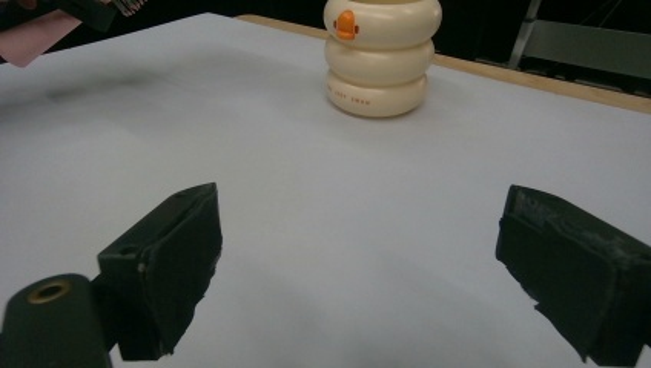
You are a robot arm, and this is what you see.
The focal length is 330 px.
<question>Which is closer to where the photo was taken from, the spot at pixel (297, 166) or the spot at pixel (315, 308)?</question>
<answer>the spot at pixel (315, 308)</answer>
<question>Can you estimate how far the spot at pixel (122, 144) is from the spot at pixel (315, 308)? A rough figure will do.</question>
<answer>9 inches</answer>
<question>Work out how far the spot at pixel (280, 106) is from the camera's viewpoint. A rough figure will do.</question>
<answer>13 inches</answer>
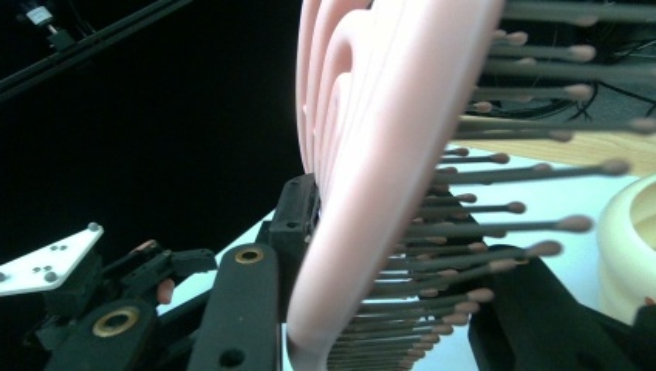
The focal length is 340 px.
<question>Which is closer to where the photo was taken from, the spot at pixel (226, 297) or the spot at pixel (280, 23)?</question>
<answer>the spot at pixel (226, 297)</answer>
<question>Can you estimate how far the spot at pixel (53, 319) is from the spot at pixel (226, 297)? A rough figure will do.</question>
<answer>11 inches</answer>
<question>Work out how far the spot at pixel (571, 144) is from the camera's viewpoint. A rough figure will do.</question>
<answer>15 inches</answer>
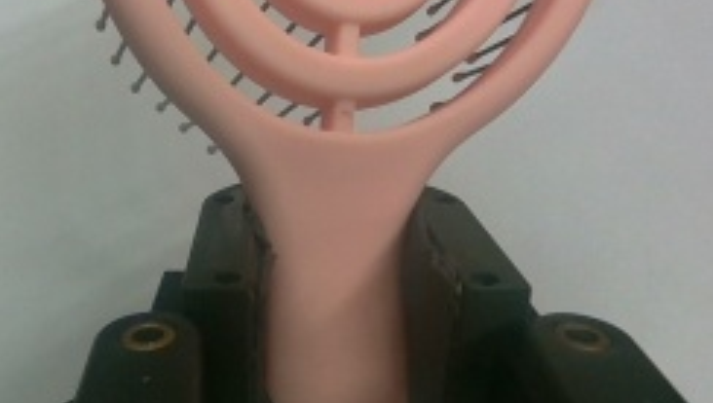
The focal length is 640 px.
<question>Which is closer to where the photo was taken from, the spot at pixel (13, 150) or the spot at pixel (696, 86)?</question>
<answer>the spot at pixel (13, 150)</answer>
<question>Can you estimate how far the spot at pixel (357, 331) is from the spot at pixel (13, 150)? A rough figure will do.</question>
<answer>6 inches</answer>
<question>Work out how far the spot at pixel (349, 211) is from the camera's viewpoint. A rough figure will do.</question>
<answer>3 inches</answer>
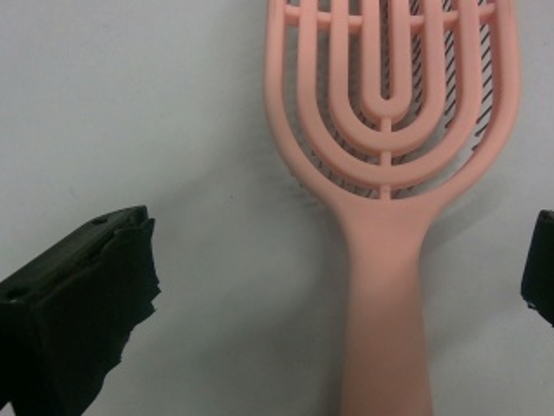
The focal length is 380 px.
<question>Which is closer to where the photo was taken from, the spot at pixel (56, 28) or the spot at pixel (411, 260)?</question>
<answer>the spot at pixel (411, 260)</answer>
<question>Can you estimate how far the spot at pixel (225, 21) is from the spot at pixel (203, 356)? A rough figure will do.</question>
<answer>5 inches</answer>
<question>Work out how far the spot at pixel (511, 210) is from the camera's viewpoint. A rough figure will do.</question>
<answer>5 inches</answer>
